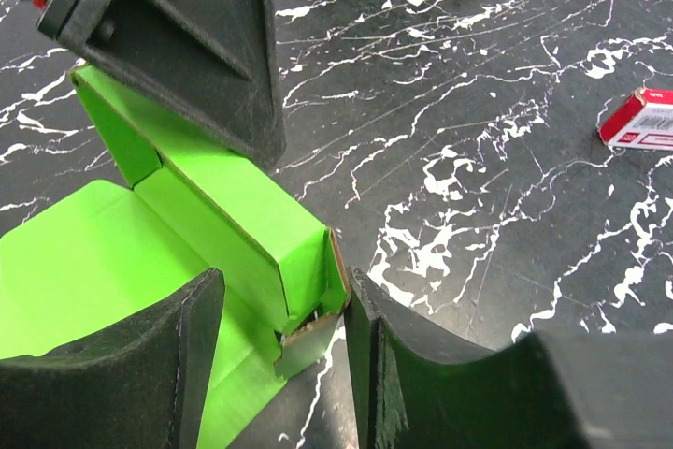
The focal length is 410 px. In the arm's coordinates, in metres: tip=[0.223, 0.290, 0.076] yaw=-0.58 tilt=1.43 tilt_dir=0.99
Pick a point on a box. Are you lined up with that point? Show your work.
Box: at (651, 123)
Spot straight below the gripper: (280, 276)
Error right in the picture ~ 0.242 m
Error up in the picture ~ 0.132 m
Picture right, in the arm's axes = (cos(yaw), sin(yaw)) = (cos(-0.58), sin(-0.58)) = (0.836, -0.548)
Picture up, in the arm's axes = (-sin(yaw), cos(yaw)) = (0.548, 0.836)
Move = error right * picture right + error up * picture up = 0.242 * (0.836, -0.548) + 0.132 * (0.548, 0.836) = (0.275, -0.022) m
Target = tip + move = (0.223, 0.290) + (0.275, -0.022) = (0.498, 0.268) m
Distance to move = sqrt(0.275**2 + (-0.022)**2) = 0.276 m
Lined up (within 0.02 m)? 0.276 >= 0.02, so no
